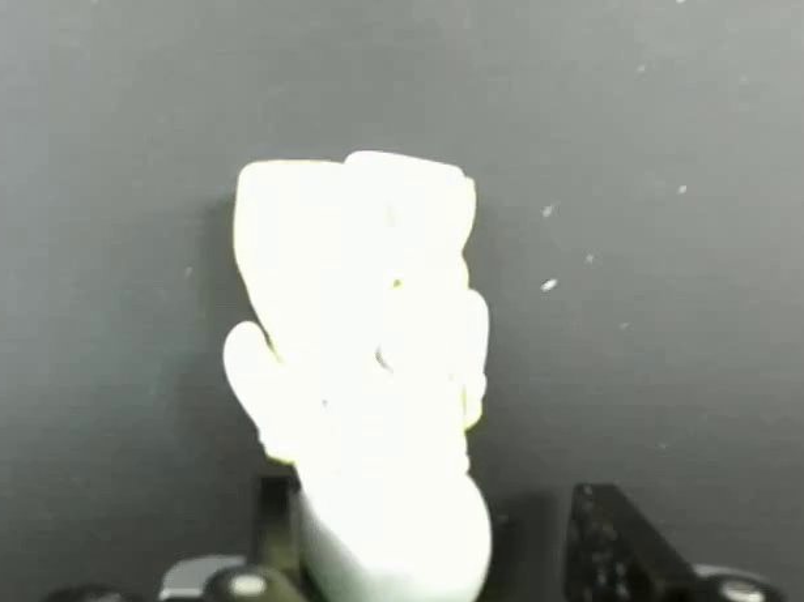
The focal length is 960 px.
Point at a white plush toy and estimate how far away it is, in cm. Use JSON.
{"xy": [353, 371], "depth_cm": 15.2}
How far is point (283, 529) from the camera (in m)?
0.145
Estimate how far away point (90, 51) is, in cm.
16.2
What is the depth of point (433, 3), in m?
0.163
